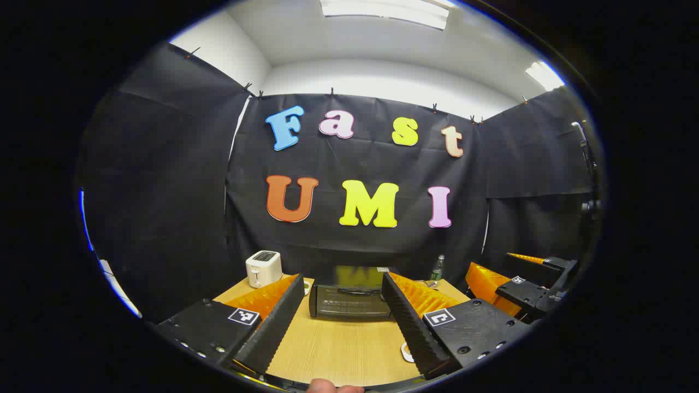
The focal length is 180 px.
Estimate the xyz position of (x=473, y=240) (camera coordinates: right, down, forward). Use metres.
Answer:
(0.815, 0.294, 0.902)

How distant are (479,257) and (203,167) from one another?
5.855 ft

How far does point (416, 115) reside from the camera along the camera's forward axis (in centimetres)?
98.3

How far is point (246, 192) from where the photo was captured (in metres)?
0.863

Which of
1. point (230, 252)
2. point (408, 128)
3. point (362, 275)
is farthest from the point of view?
point (408, 128)

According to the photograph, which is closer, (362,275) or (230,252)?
(362,275)

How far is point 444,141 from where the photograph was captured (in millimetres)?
960

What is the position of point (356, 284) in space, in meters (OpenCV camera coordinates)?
(0.025, 0.280, 0.464)

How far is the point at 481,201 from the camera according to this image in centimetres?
91.6

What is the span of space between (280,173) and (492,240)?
1388 mm

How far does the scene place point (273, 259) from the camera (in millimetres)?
674

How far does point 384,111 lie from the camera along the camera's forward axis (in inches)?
38.45

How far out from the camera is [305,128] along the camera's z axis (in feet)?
3.086

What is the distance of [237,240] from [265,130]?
2.562 feet

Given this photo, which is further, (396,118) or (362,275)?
(396,118)

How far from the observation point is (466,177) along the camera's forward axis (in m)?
0.938

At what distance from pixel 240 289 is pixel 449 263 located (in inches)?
45.27

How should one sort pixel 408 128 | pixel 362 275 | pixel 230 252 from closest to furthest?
pixel 362 275, pixel 230 252, pixel 408 128

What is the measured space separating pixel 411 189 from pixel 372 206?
25.4 centimetres

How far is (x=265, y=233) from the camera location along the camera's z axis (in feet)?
2.873

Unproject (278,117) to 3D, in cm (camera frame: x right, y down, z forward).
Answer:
(-44.0, -60.1, 92.0)

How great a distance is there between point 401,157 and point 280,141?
0.723 metres

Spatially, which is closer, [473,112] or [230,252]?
[230,252]
